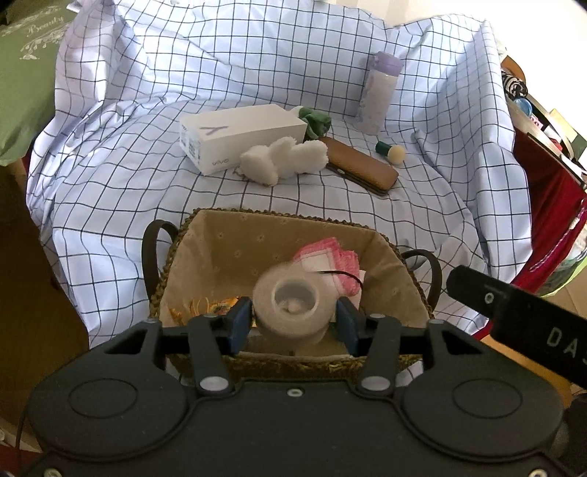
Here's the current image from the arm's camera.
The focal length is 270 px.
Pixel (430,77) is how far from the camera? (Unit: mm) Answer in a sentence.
The distance from the camera to pixel (430,77) is 512 mm.

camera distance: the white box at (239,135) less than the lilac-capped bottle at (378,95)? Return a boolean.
True

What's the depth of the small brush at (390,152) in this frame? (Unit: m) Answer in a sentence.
From the lens, the small brush at (390,152) is about 0.467 m away.

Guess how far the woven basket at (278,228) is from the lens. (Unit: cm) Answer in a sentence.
The z-distance from the camera to the woven basket at (278,228) is 31.2 cm.

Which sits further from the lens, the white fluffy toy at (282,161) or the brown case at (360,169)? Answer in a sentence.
Out of the brown case at (360,169) and the white fluffy toy at (282,161), the one further from the camera is the brown case.

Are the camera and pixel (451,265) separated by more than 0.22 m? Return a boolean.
True

